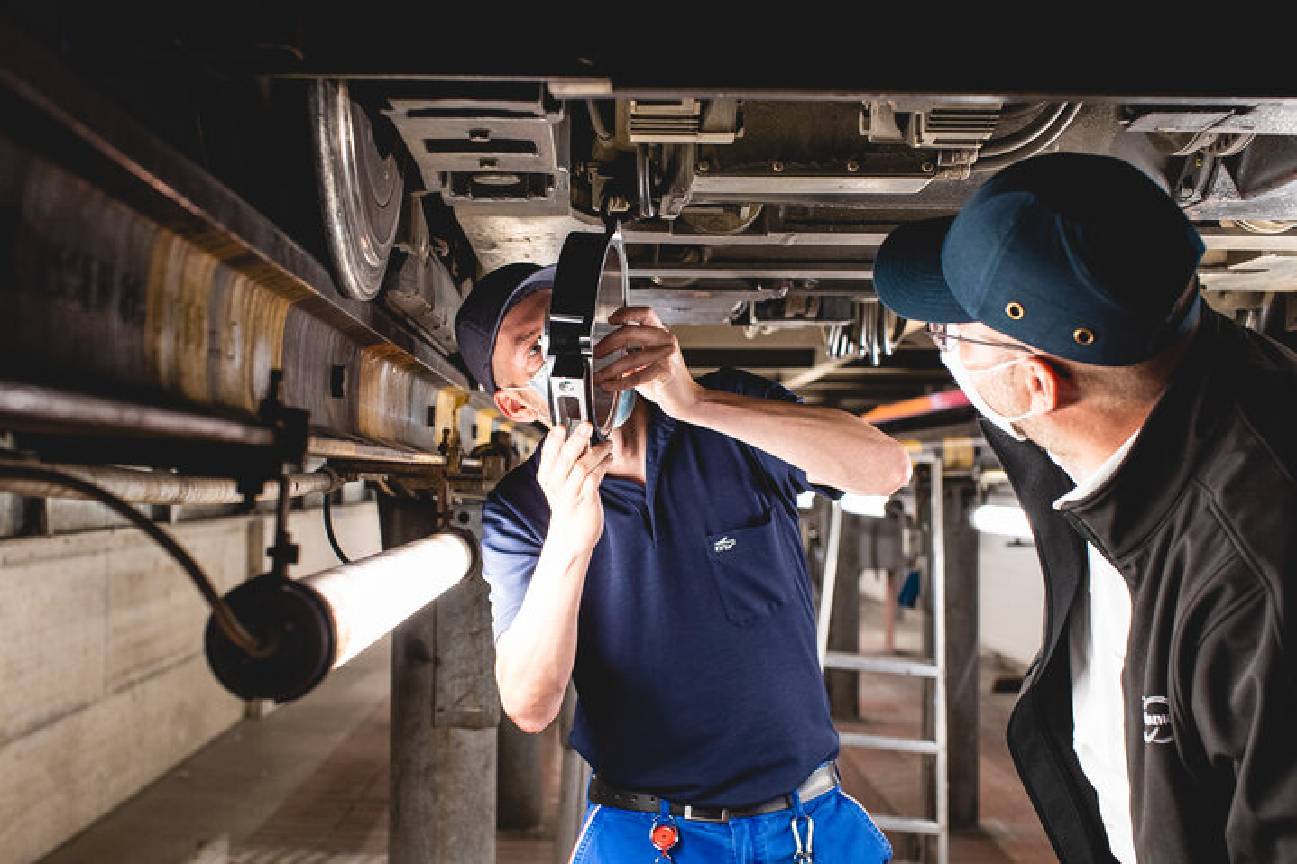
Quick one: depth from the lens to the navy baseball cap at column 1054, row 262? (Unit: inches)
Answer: 32.6 inches
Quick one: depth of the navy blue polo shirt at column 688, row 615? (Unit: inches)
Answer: 45.2 inches
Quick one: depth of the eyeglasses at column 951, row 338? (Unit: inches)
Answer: 38.6 inches
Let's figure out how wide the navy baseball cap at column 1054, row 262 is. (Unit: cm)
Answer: 15.0 centimeters
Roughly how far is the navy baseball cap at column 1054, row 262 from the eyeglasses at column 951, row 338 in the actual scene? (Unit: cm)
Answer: 16.3 centimeters
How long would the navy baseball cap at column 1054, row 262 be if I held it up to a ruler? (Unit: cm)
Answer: 24.0 centimeters
